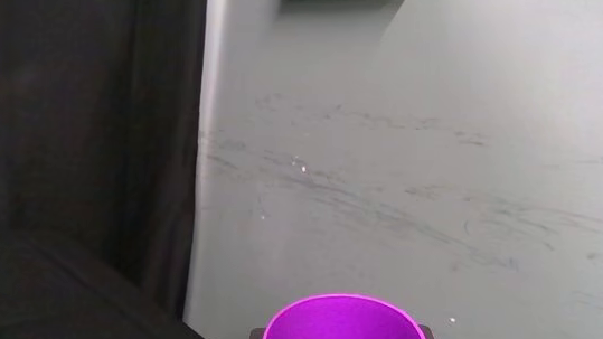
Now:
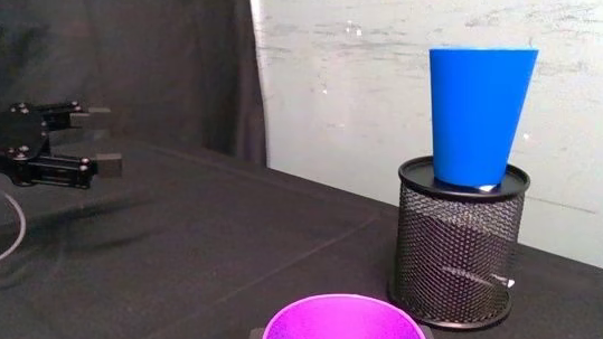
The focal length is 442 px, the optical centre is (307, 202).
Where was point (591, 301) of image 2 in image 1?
out of view
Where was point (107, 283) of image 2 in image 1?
out of view
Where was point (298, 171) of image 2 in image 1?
[223, 291]
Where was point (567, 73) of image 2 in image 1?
[498, 266]
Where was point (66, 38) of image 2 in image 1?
out of view
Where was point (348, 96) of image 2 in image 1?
[284, 229]
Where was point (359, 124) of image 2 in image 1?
[291, 260]
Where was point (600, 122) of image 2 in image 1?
[526, 326]
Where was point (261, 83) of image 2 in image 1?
[202, 191]
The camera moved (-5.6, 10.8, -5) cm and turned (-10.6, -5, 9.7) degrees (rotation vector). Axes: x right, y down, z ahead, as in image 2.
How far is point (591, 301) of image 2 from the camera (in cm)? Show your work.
In image 1: out of view, so can't triangulate
Estimated depth ≈ 32.6 cm
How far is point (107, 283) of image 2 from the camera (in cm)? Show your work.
In image 1: out of view, so can't triangulate
Estimated depth ≈ 35.7 cm
